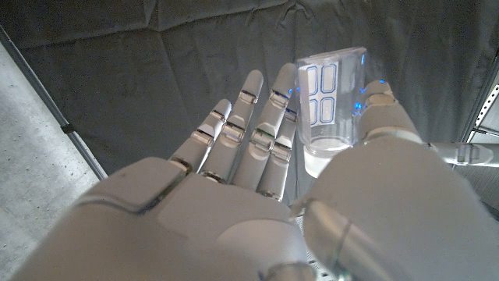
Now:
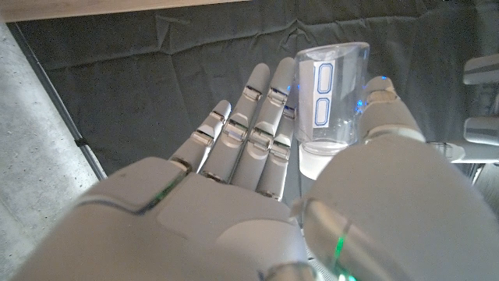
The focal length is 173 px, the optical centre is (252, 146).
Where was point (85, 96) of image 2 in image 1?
[68, 78]
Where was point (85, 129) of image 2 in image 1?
[71, 114]
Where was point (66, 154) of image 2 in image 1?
[53, 142]
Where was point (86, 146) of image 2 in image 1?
[73, 132]
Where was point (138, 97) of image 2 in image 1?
[127, 80]
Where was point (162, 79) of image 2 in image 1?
[152, 59]
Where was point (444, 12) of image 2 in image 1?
out of view
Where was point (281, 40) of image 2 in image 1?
[279, 17]
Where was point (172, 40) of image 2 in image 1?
[161, 16]
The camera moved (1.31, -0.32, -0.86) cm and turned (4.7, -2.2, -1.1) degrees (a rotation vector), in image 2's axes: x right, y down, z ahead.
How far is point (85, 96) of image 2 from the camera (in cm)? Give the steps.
In image 1: (68, 78)
Lens distortion: small, but non-square pixels can throw off triangulation
Depth ≈ 55.7 cm
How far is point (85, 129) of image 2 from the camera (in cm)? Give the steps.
In image 1: (71, 114)
Lens distortion: small
Without the rotation = (71, 114) rotated by (-4.7, 2.2, 1.1) degrees = (87, 126)
Parallax in y = 126 - 129 = -3 px, too small to triangulate
Depth ≈ 59.7 cm
